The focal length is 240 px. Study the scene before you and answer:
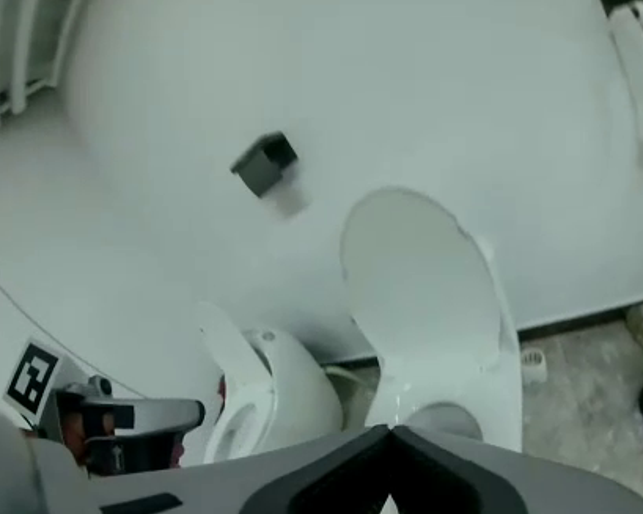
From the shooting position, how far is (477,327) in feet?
1.401

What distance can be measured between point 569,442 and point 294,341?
1.105 m

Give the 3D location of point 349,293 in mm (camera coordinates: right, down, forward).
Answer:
(68, 88, 582)

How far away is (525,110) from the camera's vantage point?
1.422 feet

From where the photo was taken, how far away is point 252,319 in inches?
55.38

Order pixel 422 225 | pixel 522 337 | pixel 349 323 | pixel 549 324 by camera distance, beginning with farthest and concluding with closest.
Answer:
pixel 349 323, pixel 522 337, pixel 549 324, pixel 422 225

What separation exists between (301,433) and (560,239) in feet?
3.793

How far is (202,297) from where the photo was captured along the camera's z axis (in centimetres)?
152.2

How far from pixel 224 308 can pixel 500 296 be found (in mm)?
1480

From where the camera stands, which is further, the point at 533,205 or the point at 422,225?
the point at 533,205

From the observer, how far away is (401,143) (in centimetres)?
63.3

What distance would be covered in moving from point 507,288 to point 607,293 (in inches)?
16.38

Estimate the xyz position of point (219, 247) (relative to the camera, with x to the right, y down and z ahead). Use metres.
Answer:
(-0.494, -0.055, 1.184)

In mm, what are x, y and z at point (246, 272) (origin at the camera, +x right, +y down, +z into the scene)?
(-370, 69, 1198)

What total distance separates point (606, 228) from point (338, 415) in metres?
1.313

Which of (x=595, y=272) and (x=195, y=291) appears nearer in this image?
(x=595, y=272)

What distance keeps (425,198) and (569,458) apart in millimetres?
861

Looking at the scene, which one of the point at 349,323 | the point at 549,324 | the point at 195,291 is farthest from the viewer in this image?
the point at 195,291

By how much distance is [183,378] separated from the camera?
1267 mm

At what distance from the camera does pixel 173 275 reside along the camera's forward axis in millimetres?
1509

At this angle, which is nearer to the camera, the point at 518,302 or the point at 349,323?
the point at 518,302

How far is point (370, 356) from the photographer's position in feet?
3.765

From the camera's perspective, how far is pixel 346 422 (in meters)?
0.984
